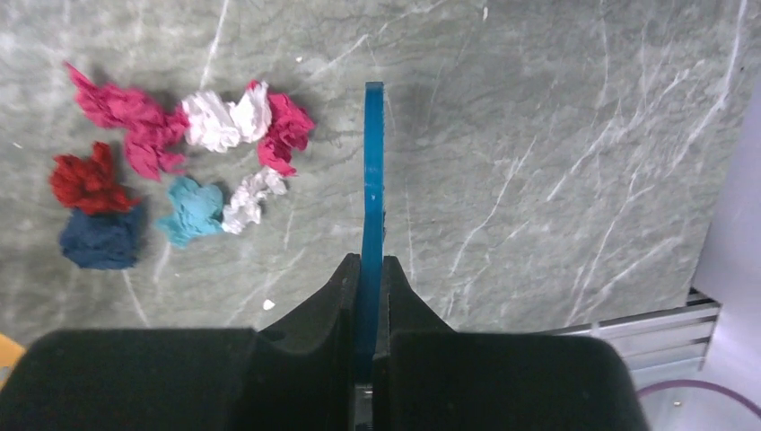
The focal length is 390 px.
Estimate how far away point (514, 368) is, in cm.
3.3
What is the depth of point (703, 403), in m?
0.452
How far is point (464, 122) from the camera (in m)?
0.287
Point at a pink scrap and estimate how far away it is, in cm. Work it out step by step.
Pixel: (286, 136)
Endpoints: (279, 172), (292, 102)
Apparent span = √((292 - 279)² + (172 - 102)²) = 71 px
True span ≈ 4.2 cm
Depth = focal length × true span / apparent span = 390 × 4.2 / 71 = 23.1 cm
